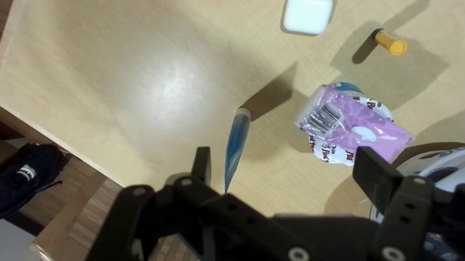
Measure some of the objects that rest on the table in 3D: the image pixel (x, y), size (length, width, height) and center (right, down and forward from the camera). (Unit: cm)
yellow cylinder: [396, 46]; [1.7, 1.4, 6.7]; [17.6, -10.3, 30.4] cm

